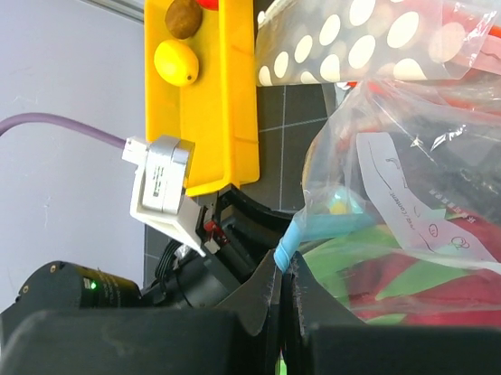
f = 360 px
Not the length, the width: how wide is the lemon near column 175, row 59 (cm)? A rough figure will do.
Answer: 8 centimetres
If you stretched a string from the kiwi near column 184, row 17 straight to the lemon near column 175, row 59, how long would it be (cm)? A rough figure will do.
Answer: 8 centimetres
